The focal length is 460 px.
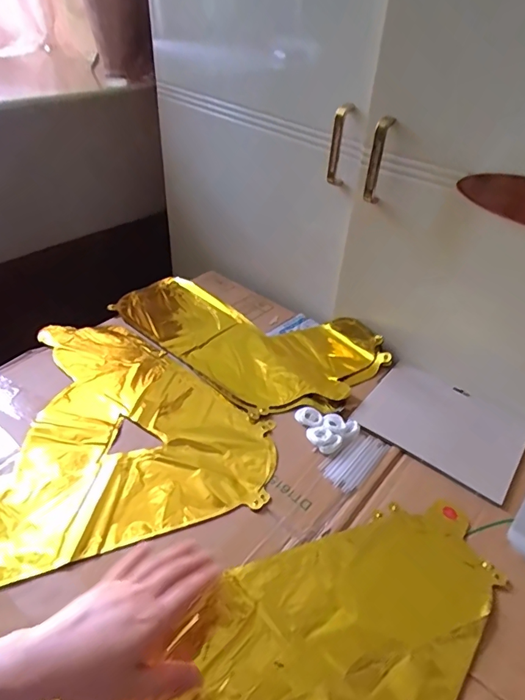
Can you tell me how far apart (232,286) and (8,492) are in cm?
47.9

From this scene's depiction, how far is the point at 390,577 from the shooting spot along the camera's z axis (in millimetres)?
441

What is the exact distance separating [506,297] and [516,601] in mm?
377

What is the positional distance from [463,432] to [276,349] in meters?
0.284

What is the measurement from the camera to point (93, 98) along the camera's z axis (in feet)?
3.167

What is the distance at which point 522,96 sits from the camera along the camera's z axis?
1.886ft

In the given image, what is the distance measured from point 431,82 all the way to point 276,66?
0.921 metres

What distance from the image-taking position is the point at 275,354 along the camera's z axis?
27.09 inches

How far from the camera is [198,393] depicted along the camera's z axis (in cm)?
62.6

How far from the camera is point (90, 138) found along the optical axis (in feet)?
3.477

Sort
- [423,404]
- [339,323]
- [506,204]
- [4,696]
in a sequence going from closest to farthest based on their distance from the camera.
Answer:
[4,696] → [506,204] → [423,404] → [339,323]

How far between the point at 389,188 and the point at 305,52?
964 mm

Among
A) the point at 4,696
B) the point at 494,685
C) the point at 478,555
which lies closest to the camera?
the point at 4,696

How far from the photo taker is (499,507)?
51.3 centimetres

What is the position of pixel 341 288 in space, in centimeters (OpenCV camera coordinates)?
(12.3, -9.6, 71.2)

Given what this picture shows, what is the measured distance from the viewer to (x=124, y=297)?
775mm

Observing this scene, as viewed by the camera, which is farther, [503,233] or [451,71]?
[503,233]

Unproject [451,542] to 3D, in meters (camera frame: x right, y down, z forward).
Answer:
(0.195, 0.198, 0.474)

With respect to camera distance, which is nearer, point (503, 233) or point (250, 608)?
point (250, 608)

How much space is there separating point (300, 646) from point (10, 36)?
2.166 m

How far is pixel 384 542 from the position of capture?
0.468 meters

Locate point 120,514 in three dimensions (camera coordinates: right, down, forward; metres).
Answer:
(-0.148, 0.170, 0.477)

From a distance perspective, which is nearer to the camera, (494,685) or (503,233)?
(494,685)
